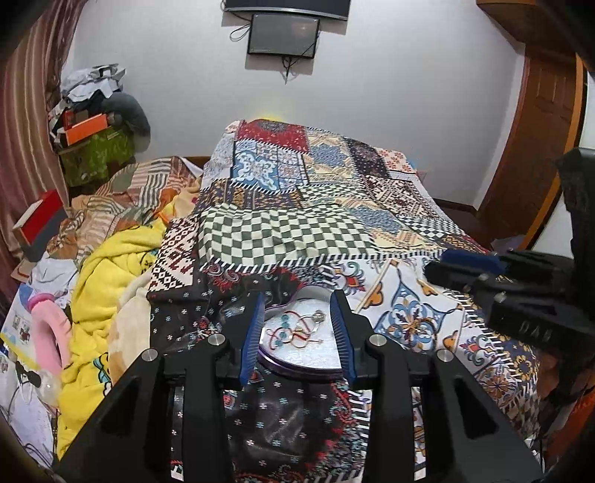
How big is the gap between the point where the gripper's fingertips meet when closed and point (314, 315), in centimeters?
10.5

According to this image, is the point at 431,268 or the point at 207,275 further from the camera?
the point at 207,275

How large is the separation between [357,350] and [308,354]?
132mm

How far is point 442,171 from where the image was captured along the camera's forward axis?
5.417 ft

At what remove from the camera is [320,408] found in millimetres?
164

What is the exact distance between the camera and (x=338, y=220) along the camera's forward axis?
1.187 ft

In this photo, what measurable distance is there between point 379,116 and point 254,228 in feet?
4.785

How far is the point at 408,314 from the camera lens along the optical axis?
26.0 cm

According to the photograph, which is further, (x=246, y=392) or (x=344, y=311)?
(x=246, y=392)

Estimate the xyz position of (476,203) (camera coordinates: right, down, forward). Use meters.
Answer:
(1.855, -0.381, 1.833)

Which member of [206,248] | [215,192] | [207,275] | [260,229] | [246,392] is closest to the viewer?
[246,392]

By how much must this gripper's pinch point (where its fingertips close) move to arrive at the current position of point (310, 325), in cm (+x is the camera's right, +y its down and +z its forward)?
(1.2, 5.1, 8.5)

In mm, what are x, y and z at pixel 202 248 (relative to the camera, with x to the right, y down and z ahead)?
(-126, 11, 284)

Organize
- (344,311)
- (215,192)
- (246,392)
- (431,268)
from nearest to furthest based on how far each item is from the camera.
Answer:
(344,311) < (431,268) < (246,392) < (215,192)

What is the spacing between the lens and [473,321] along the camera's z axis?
23.3cm

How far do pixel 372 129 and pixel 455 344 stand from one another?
1.534m

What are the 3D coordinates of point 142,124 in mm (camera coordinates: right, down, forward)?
(-1045, -774, 1126)

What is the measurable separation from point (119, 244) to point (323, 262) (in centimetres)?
36.0

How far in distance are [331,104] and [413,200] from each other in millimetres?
996

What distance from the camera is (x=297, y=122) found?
4.476 feet

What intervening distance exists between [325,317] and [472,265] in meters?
0.151

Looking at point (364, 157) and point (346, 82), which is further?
point (346, 82)

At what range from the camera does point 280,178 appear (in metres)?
0.599

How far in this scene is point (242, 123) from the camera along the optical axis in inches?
29.19

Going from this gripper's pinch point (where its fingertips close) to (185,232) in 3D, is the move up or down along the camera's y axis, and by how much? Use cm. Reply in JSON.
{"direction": "up", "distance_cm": 4.7}

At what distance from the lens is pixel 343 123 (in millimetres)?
1386

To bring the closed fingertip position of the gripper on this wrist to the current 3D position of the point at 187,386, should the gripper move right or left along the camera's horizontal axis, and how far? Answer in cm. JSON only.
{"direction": "left", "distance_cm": 3.4}
